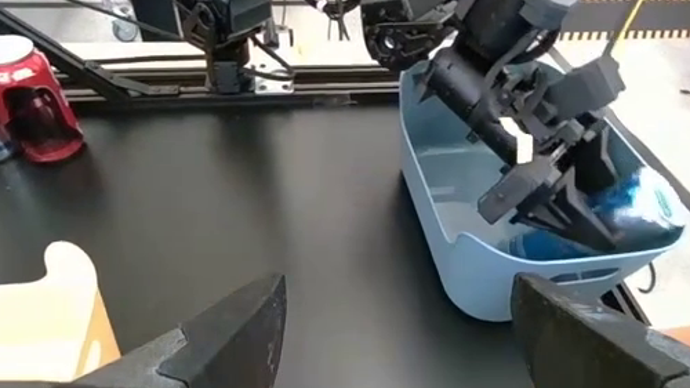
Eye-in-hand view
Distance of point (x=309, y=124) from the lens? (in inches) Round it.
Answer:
23 inches
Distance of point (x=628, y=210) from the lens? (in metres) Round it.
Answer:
0.34 metres
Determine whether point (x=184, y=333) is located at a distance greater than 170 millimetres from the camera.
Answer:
nope
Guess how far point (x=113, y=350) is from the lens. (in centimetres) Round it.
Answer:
32 centimetres
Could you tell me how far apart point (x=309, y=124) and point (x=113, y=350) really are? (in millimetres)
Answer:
361 millimetres
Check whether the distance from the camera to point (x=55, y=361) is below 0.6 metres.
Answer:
yep
